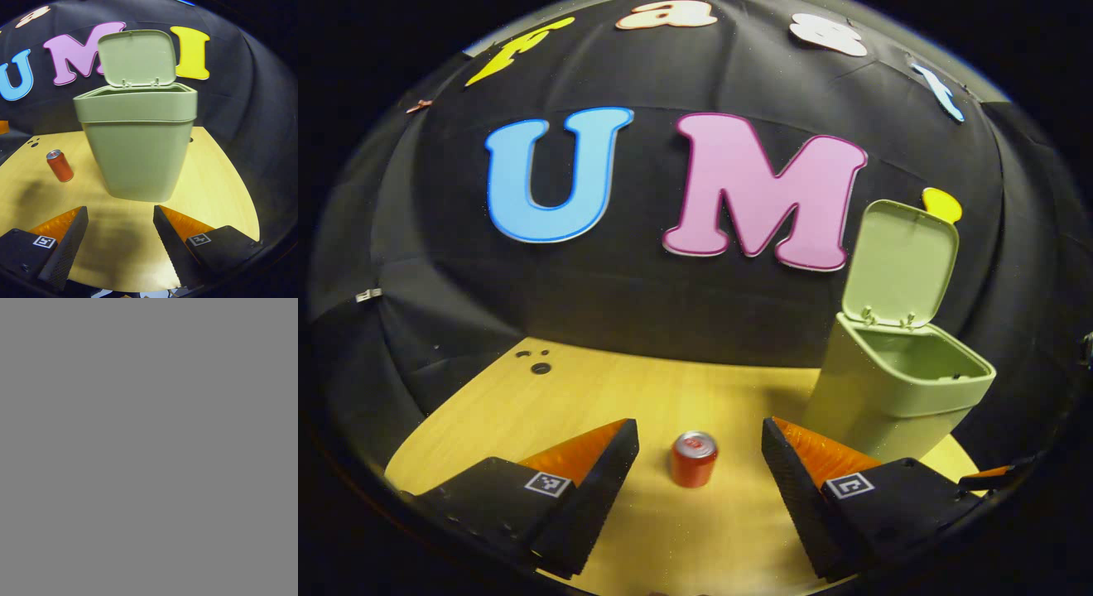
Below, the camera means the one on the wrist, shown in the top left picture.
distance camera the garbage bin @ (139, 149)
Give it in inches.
8.6 inches, roughly.
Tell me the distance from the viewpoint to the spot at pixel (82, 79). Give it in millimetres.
The depth is 431 millimetres.
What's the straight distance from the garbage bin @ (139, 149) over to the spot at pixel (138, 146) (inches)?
~0.2 inches
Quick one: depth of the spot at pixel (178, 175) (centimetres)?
The camera is 28.3 centimetres from the spot at pixel (178, 175).
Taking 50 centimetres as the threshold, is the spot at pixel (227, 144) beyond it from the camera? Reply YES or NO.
YES
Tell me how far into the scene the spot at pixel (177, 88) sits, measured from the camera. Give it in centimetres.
The depth is 27.8 centimetres.
